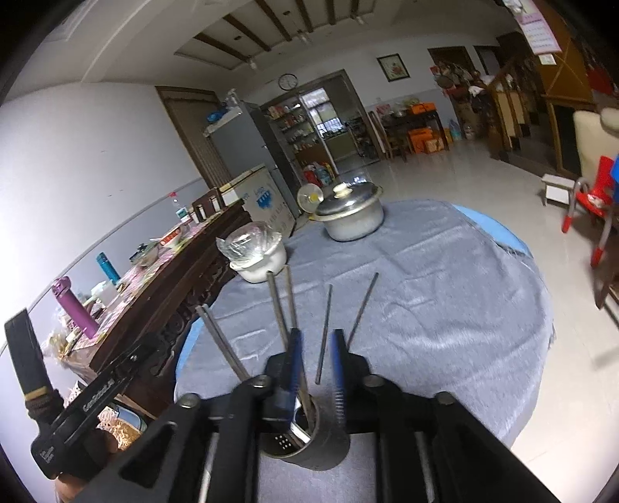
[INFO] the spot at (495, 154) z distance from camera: 2.15m
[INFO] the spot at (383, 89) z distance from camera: 3.34m
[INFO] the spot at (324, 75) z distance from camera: 3.30m
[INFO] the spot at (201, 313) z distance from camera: 0.23m
